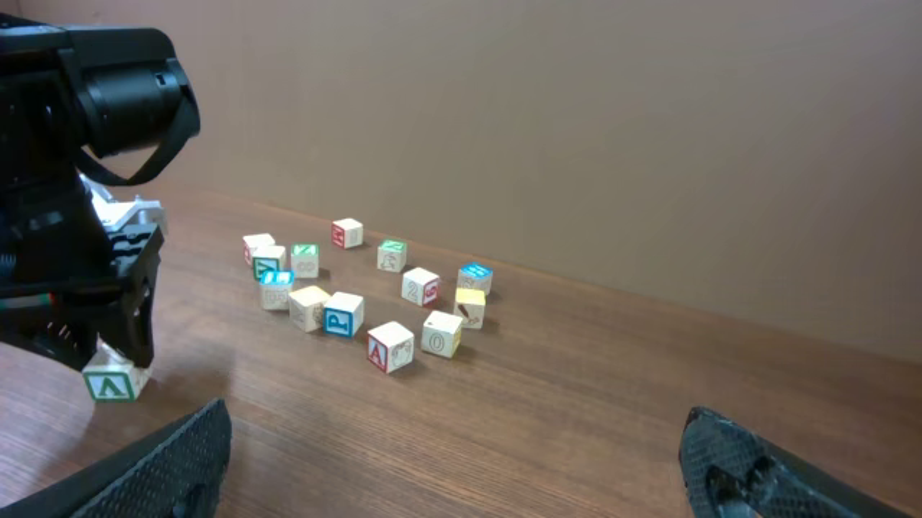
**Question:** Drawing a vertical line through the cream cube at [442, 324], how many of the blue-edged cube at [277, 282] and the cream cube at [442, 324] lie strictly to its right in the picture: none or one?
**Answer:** none

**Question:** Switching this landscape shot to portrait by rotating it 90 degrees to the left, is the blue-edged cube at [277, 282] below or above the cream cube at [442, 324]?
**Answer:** below

